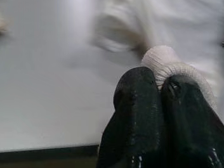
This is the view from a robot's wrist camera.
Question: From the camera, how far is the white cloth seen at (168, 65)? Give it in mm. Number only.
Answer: 89

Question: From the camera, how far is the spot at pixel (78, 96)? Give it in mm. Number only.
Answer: 262

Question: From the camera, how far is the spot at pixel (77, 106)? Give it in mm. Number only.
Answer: 253

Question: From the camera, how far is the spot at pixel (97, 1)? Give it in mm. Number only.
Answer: 436

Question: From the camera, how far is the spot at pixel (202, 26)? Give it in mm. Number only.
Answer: 263

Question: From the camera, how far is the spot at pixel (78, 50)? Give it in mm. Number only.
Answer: 322

